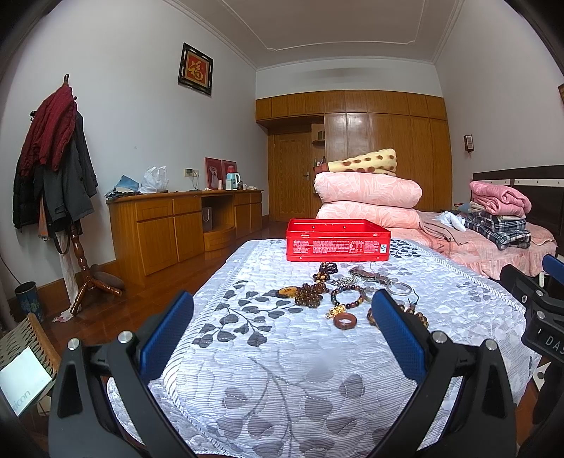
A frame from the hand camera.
When you look at this photo, can you tell me which of the two, the point at x=440, y=111 or the point at x=459, y=213, is positioned farther away from the camera that took it? -> point at x=440, y=111
How much is the distance from the point at x=311, y=194 to the point at x=126, y=320 (meters)? -> 3.87
Would you say the point at x=169, y=131 is behind the point at x=311, y=194, depth-wise, from the camera's view? Write 1 for yes and 0 for no. -> 0
Estimate depth: the point at x=121, y=323. Give it in meters. -> 0.88
